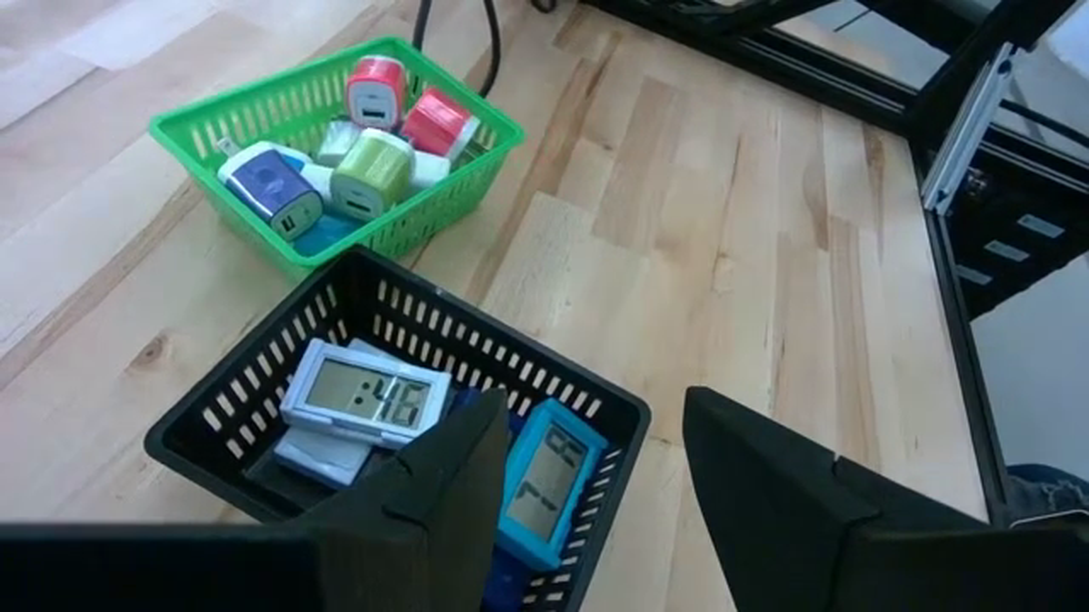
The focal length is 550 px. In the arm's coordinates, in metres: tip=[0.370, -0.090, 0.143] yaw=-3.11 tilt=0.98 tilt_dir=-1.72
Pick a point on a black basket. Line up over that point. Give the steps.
Black basket: at (223, 417)
Going straight down, the gripper lands at: (475, 560)
Error right in the picture ≈ -0.104 m
Error up in the picture ≈ 0.037 m
Picture right, in the arm's axes = (cos(yaw), sin(yaw)) = (cos(-3.11), sin(-3.11)) = (-1.000, -0.032)
Picture up, in the arm's axes = (-sin(yaw), cos(yaw)) = (0.032, -1.000)
Move = error right × picture right + error up × picture up = -0.104 × (-1.000, -0.032) + 0.037 × (0.032, -1.000) = (0.105, -0.034) m
Goal = tip + move = (0.370, -0.090) + (0.105, -0.034) = (0.475, -0.124) m
Length of the move = √(0.105² + (-0.034)²) = 0.110 m
Already lined up (within 0.02 m)? 0.110 ≥ 0.02, so no
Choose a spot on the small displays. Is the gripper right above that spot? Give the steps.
Small displays: at (378, 396)
Going straight down, the gripper lands at: (475, 560)
Error right in the picture ≈ -0.050 m
Error up in the picture ≈ 0.057 m
Picture right, in the arm's axes = (cos(yaw), sin(yaw)) = (cos(-3.11), sin(-3.11)) = (-1.000, -0.032)
Picture up, in the arm's axes = (-sin(yaw), cos(yaw)) = (0.032, -1.000)
Move = error right × picture right + error up × picture up = -0.050 × (-1.000, -0.032) + 0.057 × (0.032, -1.000) = (0.052, -0.055) m
Goal = tip + move = (0.370, -0.090) + (0.052, -0.055) = (0.422, -0.145) m
Length of the move = √(0.052² + (-0.055)²) = 0.076 m
Lined up (within 0.02 m)? 0.076 ≥ 0.02, so no
